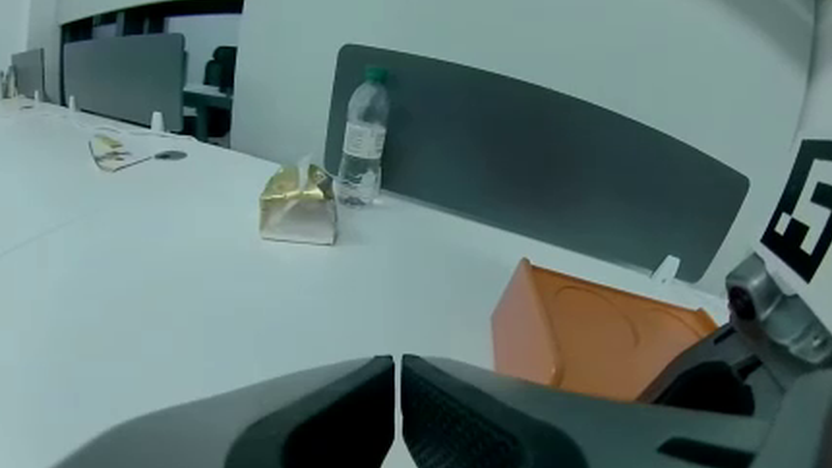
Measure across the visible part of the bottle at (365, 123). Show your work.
Actual size ≈ 21.4 cm
Opposite edges: (356, 205), (372, 66)
Size in pixels = √((372 - 356)² + (205 - 66)²) = 140 px
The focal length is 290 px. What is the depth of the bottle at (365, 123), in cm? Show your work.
Distance = focal length × actual size / size in pixels = 290 × 21.4 / 140 = 44.3 cm
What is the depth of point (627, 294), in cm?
24.6
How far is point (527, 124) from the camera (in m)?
0.427
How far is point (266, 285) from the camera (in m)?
0.274
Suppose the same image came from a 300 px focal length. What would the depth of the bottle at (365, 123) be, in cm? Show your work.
Distance = focal length × actual size / size in pixels = 300 × 21.4 / 140 = 45.9 cm
